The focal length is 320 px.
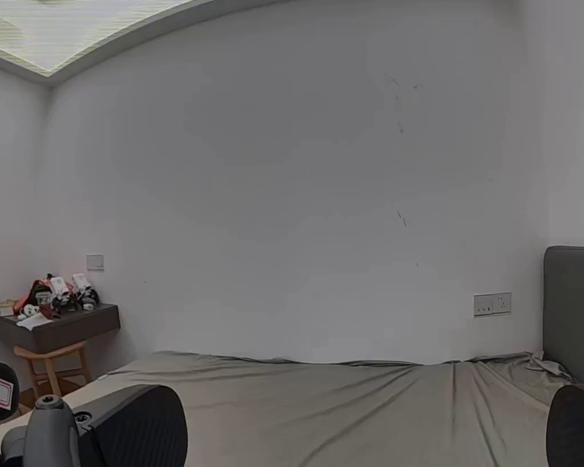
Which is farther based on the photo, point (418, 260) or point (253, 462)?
point (418, 260)

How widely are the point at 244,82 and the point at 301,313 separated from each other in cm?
116.1

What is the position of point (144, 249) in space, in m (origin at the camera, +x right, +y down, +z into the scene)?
(-0.822, 0.084, 1.696)

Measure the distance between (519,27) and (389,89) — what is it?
0.802 meters

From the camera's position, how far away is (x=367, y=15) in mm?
1353

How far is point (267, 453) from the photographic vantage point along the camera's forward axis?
76.0 centimetres

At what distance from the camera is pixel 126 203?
5.700 ft

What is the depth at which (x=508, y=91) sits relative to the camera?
1158mm

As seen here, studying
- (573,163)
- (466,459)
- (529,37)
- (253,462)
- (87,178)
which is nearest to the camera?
(466,459)

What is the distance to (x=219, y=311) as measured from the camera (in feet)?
5.116

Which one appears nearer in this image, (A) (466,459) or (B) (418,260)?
(A) (466,459)

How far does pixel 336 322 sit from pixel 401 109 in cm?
99.5

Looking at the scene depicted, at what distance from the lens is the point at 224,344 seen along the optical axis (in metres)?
1.556

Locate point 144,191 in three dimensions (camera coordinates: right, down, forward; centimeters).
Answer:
(-82.9, -22.7, 169.9)

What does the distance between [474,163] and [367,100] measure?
560 millimetres

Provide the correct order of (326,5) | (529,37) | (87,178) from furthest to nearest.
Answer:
(87,178) > (326,5) > (529,37)

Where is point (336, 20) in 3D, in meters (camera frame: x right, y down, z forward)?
(0.171, -1.076, 1.399)

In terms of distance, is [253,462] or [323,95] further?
[323,95]

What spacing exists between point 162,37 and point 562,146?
7.328ft

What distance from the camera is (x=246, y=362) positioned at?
1.465m

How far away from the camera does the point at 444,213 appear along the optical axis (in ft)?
4.112

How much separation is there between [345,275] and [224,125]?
93.6 centimetres

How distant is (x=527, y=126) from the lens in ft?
3.717
